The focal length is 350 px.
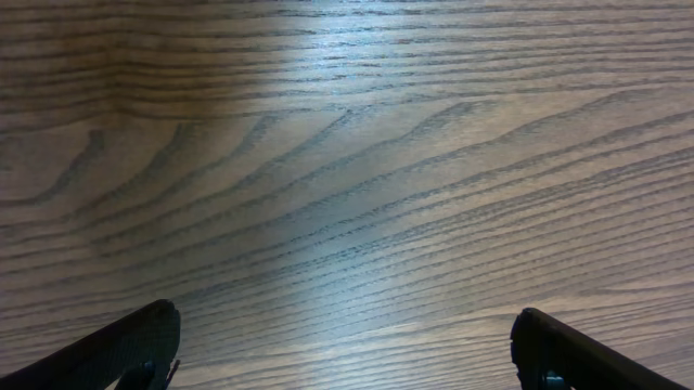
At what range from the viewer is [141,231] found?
14.5 centimetres

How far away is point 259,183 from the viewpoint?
14.7 cm

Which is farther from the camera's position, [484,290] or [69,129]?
[484,290]

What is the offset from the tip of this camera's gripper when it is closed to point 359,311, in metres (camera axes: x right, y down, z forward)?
(0.007, 0.027, 0.089)

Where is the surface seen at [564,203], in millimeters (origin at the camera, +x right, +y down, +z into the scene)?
(113, 4, 184)

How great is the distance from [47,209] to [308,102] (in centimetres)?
10.9

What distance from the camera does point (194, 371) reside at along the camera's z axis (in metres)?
0.178

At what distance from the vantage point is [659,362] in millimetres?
260

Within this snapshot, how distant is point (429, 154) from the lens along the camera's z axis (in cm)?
15.7

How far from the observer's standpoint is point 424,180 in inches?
6.38

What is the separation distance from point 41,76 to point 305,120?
0.296 ft

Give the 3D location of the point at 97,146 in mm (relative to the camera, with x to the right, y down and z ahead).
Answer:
(-93, -18, 130)

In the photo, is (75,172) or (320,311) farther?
(320,311)

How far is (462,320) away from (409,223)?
0.249 feet

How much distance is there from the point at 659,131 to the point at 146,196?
245 mm

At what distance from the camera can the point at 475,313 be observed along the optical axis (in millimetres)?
202

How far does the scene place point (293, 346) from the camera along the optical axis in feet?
0.606

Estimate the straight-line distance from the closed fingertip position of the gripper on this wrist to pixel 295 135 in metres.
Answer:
0.078

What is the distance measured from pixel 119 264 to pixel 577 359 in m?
0.164

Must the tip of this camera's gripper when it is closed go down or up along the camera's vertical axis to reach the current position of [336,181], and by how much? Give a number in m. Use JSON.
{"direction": "up", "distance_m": 0.040}

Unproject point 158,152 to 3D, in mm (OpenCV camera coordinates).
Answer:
(-73, -17, 135)

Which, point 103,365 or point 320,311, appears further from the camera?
point 320,311

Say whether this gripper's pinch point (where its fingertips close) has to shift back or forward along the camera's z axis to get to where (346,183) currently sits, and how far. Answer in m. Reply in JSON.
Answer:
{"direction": "forward", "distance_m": 0.060}

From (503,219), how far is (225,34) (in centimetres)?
15.2

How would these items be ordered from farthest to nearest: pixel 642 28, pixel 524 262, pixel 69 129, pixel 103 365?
pixel 524 262 > pixel 642 28 > pixel 69 129 > pixel 103 365

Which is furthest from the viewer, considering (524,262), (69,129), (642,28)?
(524,262)

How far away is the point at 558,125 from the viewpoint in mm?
165
